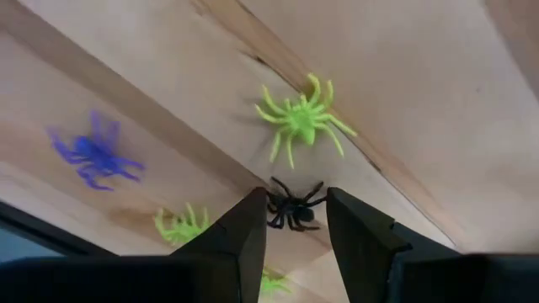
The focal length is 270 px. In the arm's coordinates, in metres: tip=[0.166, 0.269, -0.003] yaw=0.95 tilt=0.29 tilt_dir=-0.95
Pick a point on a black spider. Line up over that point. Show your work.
Black spider: at (292, 206)
Going straight down, the gripper lands at: (301, 191)
Error right in the picture ≈ -0.004 m
Error up in the picture ≈ -0.009 m
Picture right, in the arm's axes = (cos(yaw), sin(yaw)) = (cos(0.95), sin(0.95)) = (0.582, 0.813)
Picture up, in the arm's axes = (-sin(yaw), cos(yaw)) = (-0.813, 0.582)
Move = error right × picture right + error up × picture up = -0.004 × (0.582, 0.813) + (-0.009) × (-0.813, 0.582) = (0.005, -0.008) m
New position = tip + move = (0.166, 0.269) + (0.005, -0.008) = (0.171, 0.261) m
Distance to move = √(0.005² + (-0.008)²) = 0.009 m
Lined up before the move (within 0.02 m)? 0.009 < 0.02, so yes
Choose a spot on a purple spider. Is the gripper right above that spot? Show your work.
Purple spider: at (94, 147)
Going straight down, the gripper lands at: (301, 191)
Error right in the picture ≈ -0.080 m
Error up in the picture ≈ 0.019 m
Picture right, in the arm's axes = (cos(yaw), sin(yaw)) = (cos(0.95), sin(0.95)) = (0.582, 0.813)
Picture up, in the arm's axes = (-sin(yaw), cos(yaw)) = (-0.813, 0.582)
Move = error right × picture right + error up × picture up = -0.080 × (0.582, 0.813) + 0.019 × (-0.813, 0.582) = (-0.062, -0.054) m
New position = tip + move = (0.166, 0.269) + (-0.062, -0.054) = (0.104, 0.215) m
Distance to move = √((-0.062)² + (-0.054)²) = 0.082 m
Lined up (within 0.02 m)? 0.082 ≥ 0.02, so no
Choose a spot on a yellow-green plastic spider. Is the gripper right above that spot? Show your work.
Yellow-green plastic spider: at (301, 118)
Going straight down, the gripper lands at: (301, 191)
Error right in the picture ≈ -0.002 m
Error up in the picture ≈ 0.034 m
Picture right, in the arm's axes = (cos(yaw), sin(yaw)) = (cos(0.95), sin(0.95)) = (0.582, 0.813)
Picture up, in the arm's axes = (-sin(yaw), cos(yaw)) = (-0.813, 0.582)
Move = error right × picture right + error up × picture up = -0.002 × (0.582, 0.813) + 0.034 × (-0.813, 0.582) = (-0.029, 0.018) m
New position = tip + move = (0.166, 0.269) + (-0.029, 0.018) = (0.137, 0.287) m
Distance to move = √((-0.029)² + 0.018²) = 0.034 m
Lined up (within 0.02 m)? 0.034 ≥ 0.02, so no
